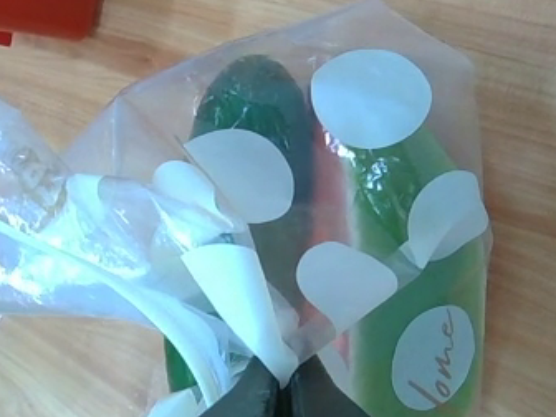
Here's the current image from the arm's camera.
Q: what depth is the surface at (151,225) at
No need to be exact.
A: It's about 13 centimeters away.
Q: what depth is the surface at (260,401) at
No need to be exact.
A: It's about 10 centimeters away.
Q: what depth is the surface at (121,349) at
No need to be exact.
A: It's about 28 centimeters away.
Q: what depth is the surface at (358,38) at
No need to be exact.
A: It's about 19 centimeters away.
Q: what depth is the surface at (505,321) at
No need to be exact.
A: It's about 19 centimeters away.
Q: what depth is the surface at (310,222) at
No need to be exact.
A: It's about 14 centimeters away.
